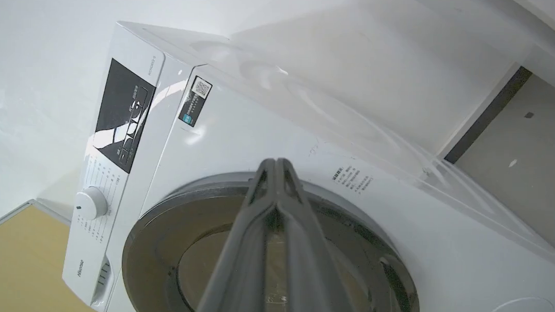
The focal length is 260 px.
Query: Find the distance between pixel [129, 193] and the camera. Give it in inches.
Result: 16.5 in.
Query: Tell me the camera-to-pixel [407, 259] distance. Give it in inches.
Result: 15.4 in.
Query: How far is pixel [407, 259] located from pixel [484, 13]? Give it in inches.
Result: 16.7 in.
